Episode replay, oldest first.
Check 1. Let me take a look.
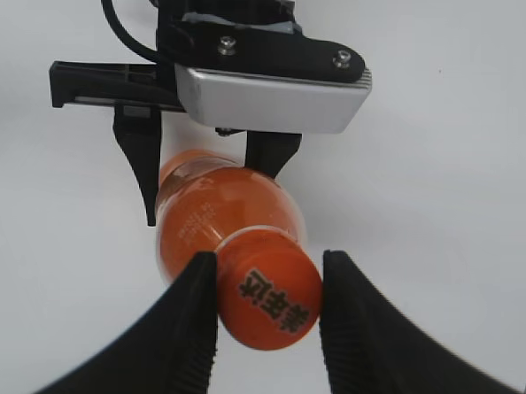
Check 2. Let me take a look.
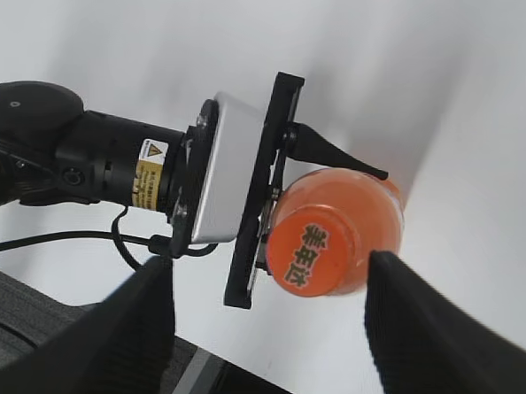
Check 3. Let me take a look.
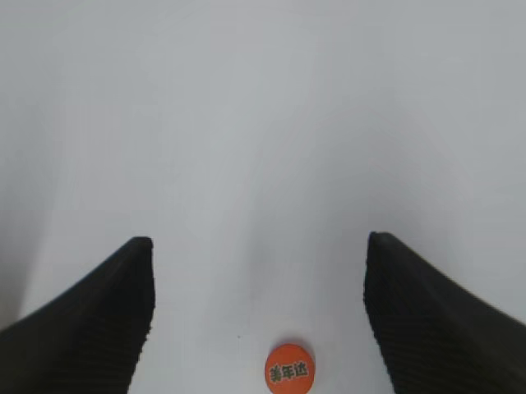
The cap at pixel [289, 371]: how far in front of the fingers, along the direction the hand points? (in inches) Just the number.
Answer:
2.4
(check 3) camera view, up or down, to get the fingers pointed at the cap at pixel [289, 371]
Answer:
down
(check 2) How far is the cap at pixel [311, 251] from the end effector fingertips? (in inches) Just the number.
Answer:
1.1
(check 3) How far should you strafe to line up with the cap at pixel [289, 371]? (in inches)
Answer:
right by 0.7
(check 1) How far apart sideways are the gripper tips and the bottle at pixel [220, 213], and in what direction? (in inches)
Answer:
left by 0.6
